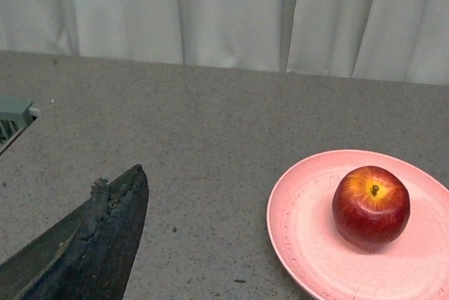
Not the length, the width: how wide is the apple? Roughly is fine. The width of the apple is 76 mm.
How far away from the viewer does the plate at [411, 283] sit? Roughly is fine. Looking through the camera, the plate at [411, 283] is about 384 mm away.
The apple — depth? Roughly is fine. From the look of it, the apple is 387 mm from the camera.
